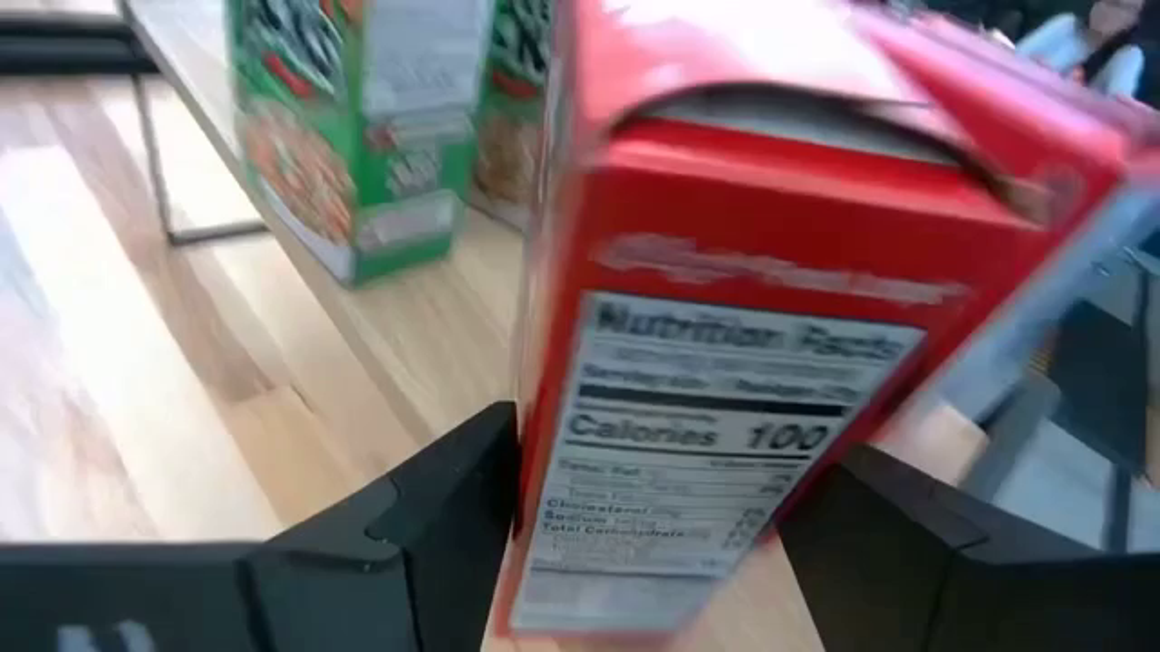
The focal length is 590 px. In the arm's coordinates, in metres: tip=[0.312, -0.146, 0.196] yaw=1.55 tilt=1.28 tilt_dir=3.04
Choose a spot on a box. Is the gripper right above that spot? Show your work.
Box: pixel (356, 69)
Where the gripper would land: (645, 430)
Gap right in the image ≈ -0.078 m
Gap up in the image ≈ 0.077 m
Image right, in the arm's axes = (cos(yaw), sin(yaw)) = (cos(1.55), sin(1.55)) = (0.021, 1.000)
Image up, in the arm's axes = (-sin(yaw), cos(yaw)) = (-1.000, 0.021)
Move = gap right · image right + gap up · image up = -0.078 · (0.021, 1.000) + 0.077 · (-1.000, 0.021) = (-0.079, -0.076) m
Target = tip + move = (0.312, -0.146) + (-0.079, -0.076) = (0.233, -0.222) m
Distance to move = √((-0.079)² + (-0.076)²) = 0.110 m
Lined up (within 0.02 m)? 0.110 ≥ 0.02, so no
